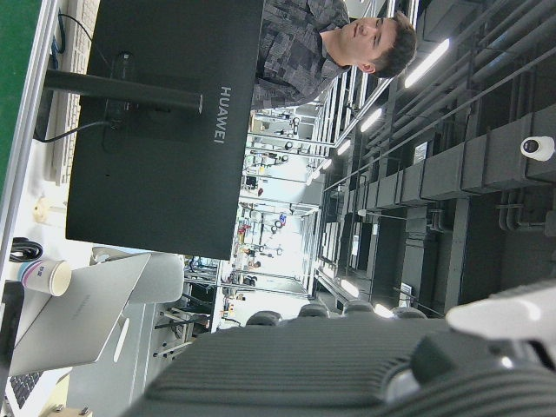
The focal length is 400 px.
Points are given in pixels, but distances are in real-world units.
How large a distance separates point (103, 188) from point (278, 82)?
776mm

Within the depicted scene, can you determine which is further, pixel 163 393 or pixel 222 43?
pixel 222 43

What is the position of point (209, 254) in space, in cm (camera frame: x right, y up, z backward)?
(-12.8, -8.0, -74.4)

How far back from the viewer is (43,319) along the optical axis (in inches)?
33.30

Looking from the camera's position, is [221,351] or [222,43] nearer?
[221,351]

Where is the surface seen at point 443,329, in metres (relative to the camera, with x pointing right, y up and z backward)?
(0.042, -0.030, -0.103)

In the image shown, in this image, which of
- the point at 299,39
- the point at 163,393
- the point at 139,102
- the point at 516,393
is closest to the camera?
the point at 516,393

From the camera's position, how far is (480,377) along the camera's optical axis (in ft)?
0.222

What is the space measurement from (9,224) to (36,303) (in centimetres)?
52.1

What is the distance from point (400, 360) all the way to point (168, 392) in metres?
0.051

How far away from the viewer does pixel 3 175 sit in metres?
0.364

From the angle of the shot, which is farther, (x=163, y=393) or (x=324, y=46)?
(x=324, y=46)

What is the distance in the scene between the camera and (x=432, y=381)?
74 millimetres

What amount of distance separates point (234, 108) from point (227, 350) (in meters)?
0.677

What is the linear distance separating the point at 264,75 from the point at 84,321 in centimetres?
90.1

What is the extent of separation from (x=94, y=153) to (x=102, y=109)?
8.1cm

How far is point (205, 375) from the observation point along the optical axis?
0.293 feet

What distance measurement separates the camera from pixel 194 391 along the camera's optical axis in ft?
0.277

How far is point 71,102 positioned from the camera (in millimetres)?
823

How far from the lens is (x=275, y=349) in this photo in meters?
0.097

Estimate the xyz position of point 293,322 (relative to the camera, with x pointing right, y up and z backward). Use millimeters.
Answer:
(4, -31, -113)

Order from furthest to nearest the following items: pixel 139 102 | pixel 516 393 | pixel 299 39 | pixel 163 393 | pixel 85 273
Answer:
pixel 299 39 → pixel 85 273 → pixel 139 102 → pixel 163 393 → pixel 516 393

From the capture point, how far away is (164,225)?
29.08 inches
